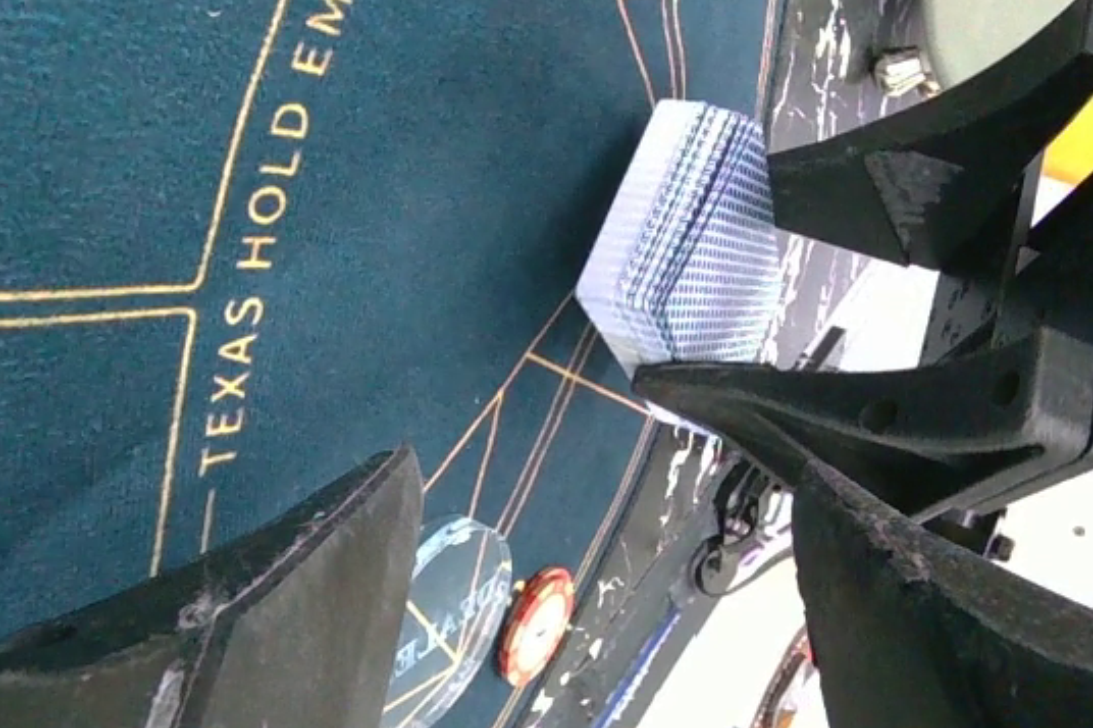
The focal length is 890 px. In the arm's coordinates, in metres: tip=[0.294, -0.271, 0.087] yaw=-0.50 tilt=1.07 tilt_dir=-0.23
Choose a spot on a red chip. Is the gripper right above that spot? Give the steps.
Red chip: at (541, 614)
Spot straight below the gripper: (318, 351)
Error right in the picture ≈ 0.059 m
Error up in the picture ≈ -0.146 m
Picture right, in the arm's axes = (cos(yaw), sin(yaw)) = (cos(-0.50), sin(-0.50)) = (0.878, -0.479)
Picture up, in the arm's axes = (-sin(yaw), cos(yaw)) = (0.479, 0.878)
Move = error right × picture right + error up × picture up = 0.059 × (0.878, -0.479) + (-0.146) × (0.479, 0.878) = (-0.018, -0.156) m
Target = tip + move = (0.294, -0.271) + (-0.018, -0.156) = (0.276, -0.427) m
Length of the move = √((-0.018)² + (-0.156)²) = 0.157 m
Lined up (within 0.02 m)? 0.157 ≥ 0.02, so no
